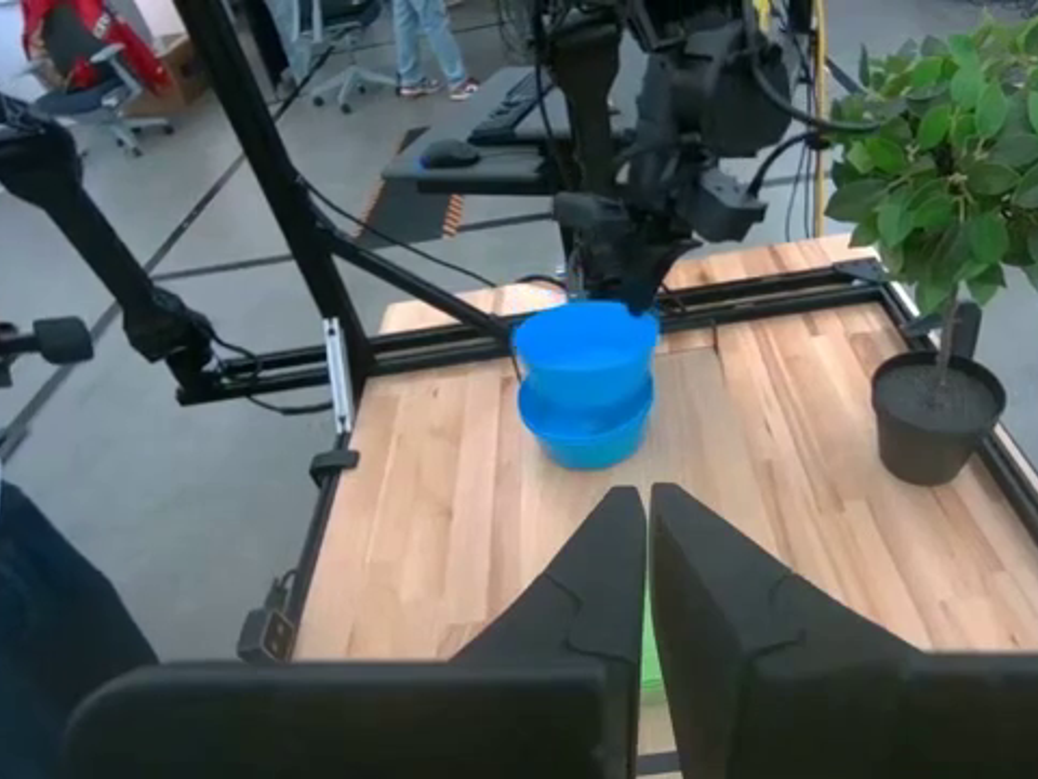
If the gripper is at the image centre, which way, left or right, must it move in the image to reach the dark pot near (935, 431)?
right
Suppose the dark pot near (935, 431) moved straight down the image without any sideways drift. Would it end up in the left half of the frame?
no
